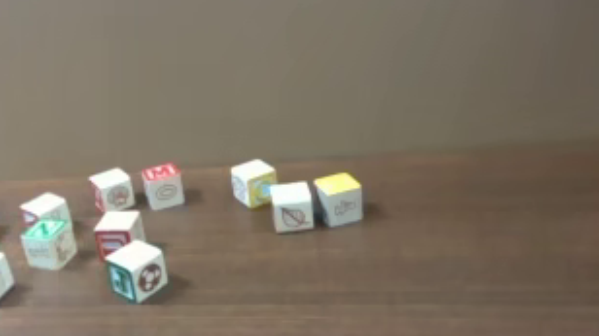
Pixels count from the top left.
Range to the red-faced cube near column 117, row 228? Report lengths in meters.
0.489 meters.
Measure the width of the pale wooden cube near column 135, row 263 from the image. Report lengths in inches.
1.8 inches.
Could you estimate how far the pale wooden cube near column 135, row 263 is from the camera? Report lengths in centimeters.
44.2 centimeters.
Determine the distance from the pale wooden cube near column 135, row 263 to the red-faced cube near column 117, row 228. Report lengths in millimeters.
55 millimeters.
